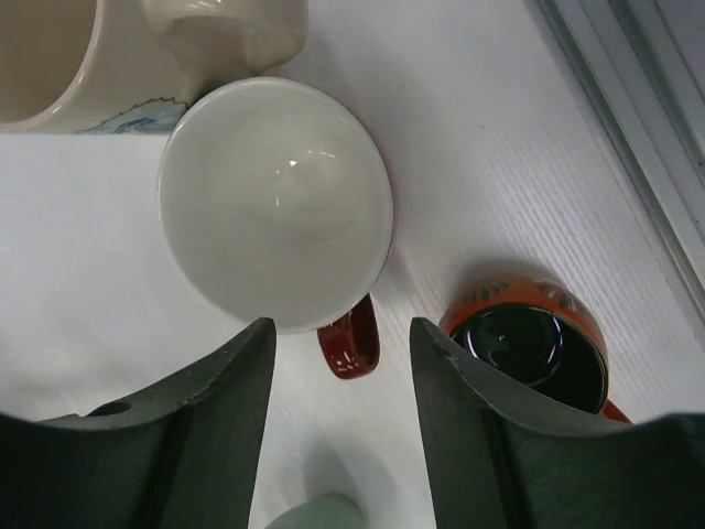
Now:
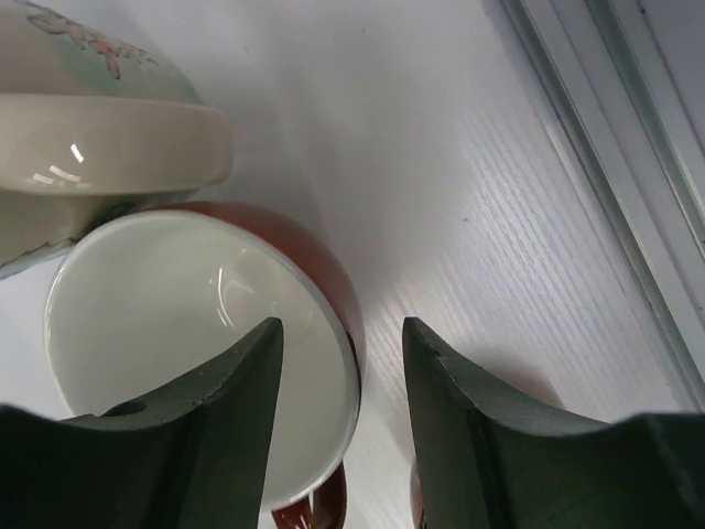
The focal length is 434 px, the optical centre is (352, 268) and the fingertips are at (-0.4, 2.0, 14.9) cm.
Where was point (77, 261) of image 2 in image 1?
[186, 122]
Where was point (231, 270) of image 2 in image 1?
[295, 165]
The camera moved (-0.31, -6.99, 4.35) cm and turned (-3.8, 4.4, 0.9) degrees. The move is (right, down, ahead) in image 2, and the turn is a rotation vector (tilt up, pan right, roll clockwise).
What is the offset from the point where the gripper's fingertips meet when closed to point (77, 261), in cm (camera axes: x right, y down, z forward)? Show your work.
Same point in image 1: (186, 122)
Lens distortion: small
Corrected for the turn = (186, 122) rotated by (3.8, -4.4, -0.9) degrees = (139, 87)
Shift in y = 87 - 261 = -174 px
Pixels from centre = 87 - 268 = -181 px
Depth = (focal length * move down - pixels from centre * move ahead) / shift = (434 * (-6.99) - (-181) * 4.35) / (-174) = (-3033.66 - (-787.35)) / (-174) = -2246.31 / (-174) = 12.9 cm
Right of the camera = (x - centre x) * depth / focal length = (77 - 352) * 12.9 / 434 = -8.2 cm
Down from the camera = (y - centre y) * depth / focal length = (261 - 268) * 12.9 / 434 = -0.2 cm
From the fingertips = (right, down, depth) - fingertips = (-8.2, -0.2, 12.9) - (-0.4, 2.0, 14.9) = (-7.8, -2.2, -2.0) cm
Between the fingers? no
